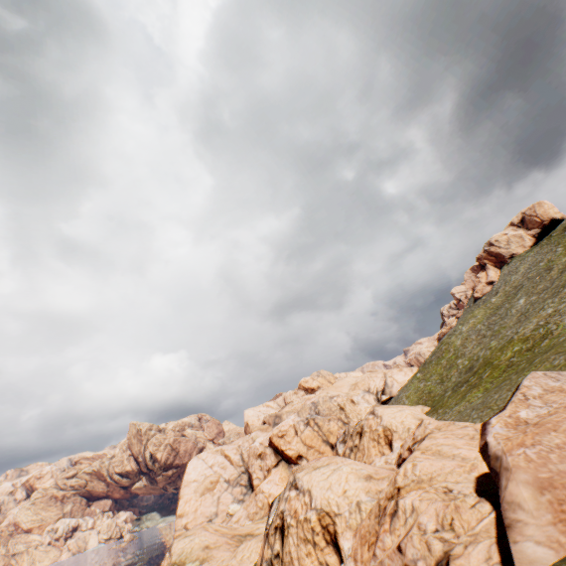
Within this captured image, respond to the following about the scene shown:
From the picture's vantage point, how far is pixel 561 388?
14.0m

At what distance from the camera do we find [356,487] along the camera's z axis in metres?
20.6

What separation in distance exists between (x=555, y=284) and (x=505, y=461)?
219 feet

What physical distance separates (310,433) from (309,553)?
5642cm

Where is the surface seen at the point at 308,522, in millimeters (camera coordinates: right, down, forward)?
(1648, 14984, 20025)

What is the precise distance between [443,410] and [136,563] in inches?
3439

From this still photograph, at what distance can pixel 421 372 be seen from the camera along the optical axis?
78.0 m

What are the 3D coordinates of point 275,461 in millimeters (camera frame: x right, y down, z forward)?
(-1442, 40347, 72599)

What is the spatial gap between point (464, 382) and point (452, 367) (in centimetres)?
2000

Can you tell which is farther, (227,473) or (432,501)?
(227,473)

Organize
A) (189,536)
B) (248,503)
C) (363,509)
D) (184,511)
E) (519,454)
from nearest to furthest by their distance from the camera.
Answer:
(519,454) → (363,509) → (189,536) → (248,503) → (184,511)

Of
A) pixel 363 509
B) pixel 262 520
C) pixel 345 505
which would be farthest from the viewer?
pixel 262 520

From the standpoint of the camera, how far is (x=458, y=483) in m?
14.2

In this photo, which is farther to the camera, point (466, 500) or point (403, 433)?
point (403, 433)

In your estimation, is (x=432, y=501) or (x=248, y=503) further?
(x=248, y=503)

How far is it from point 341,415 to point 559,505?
73.1 metres

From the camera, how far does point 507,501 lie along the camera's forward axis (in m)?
8.28

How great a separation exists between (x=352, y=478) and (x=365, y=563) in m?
6.27

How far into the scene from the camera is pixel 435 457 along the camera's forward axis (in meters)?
16.9

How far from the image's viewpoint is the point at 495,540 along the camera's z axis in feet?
29.3

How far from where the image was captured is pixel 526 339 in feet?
145

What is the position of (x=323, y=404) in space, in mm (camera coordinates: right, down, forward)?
(10033, 29633, 77448)

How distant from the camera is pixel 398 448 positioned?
29.9 m
